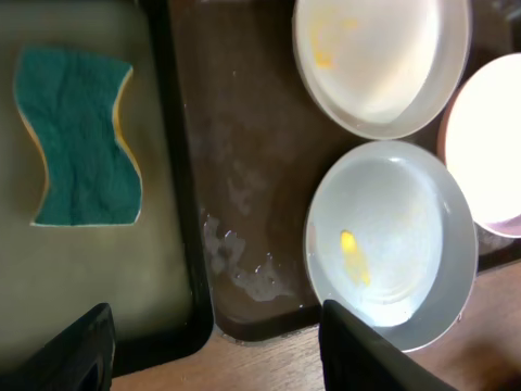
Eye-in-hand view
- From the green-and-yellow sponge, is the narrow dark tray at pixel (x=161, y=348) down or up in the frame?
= down
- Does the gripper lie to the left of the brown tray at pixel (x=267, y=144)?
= yes
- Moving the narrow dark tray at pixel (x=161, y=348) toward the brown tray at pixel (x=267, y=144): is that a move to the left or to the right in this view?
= right
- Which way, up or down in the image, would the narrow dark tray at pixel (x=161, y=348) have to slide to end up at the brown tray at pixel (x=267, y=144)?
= up
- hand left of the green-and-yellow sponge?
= no
